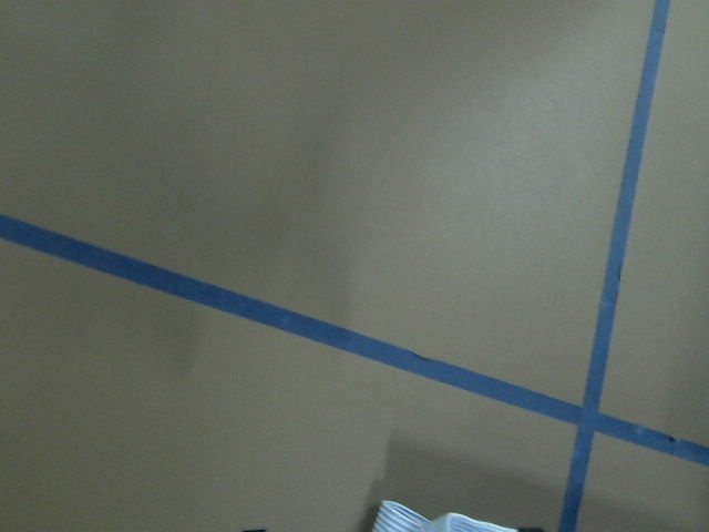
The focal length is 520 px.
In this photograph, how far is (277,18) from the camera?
26.5 centimetres

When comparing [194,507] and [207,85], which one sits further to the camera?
[207,85]

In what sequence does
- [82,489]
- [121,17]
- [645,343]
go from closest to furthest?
[82,489] < [121,17] < [645,343]

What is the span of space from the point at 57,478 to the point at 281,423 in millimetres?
96

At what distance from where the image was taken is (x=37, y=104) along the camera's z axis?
237 mm

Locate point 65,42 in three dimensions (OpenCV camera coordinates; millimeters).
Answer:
(-137, -108, 244)

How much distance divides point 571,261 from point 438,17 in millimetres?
152

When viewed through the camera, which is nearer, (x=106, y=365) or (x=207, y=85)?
(x=106, y=365)

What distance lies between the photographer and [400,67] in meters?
0.28

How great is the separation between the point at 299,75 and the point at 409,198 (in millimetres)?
84

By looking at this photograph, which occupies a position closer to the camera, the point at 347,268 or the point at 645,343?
the point at 347,268

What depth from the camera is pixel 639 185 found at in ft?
0.97

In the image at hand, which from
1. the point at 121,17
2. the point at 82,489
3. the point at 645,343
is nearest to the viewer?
the point at 82,489

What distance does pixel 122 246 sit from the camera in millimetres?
236

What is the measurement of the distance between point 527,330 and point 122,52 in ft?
0.80

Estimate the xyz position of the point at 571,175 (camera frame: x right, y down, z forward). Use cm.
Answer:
(12.0, -5.2, 28.7)

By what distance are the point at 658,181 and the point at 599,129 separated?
0.151ft

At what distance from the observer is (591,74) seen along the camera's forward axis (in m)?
0.30

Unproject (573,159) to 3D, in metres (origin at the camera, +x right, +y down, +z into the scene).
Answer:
(0.122, -0.062, 0.289)

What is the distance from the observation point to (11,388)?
21.9cm

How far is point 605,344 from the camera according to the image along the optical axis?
0.903 feet

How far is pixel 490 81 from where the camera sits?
285 mm

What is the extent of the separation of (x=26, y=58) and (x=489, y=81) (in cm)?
23.2
